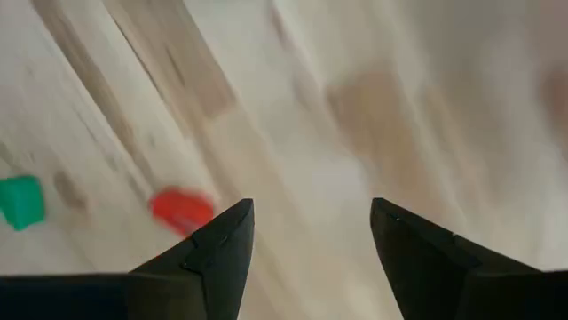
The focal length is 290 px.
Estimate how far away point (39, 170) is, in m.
0.210
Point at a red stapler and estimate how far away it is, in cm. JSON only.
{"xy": [182, 209], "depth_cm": 17.8}
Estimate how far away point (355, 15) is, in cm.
14.4
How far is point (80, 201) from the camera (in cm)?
21.1
